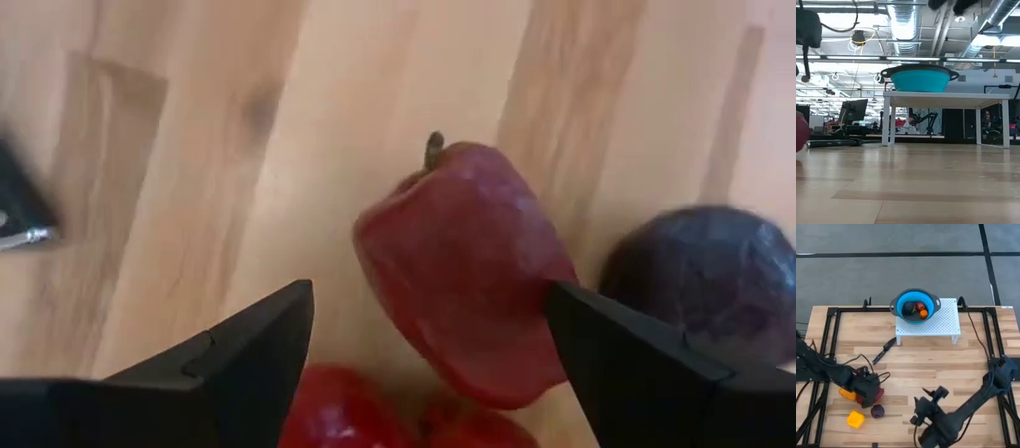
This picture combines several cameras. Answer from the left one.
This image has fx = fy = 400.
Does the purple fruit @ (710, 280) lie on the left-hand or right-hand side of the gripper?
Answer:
From what I can see, right.
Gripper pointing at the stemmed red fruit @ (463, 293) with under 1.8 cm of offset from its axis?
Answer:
Yes
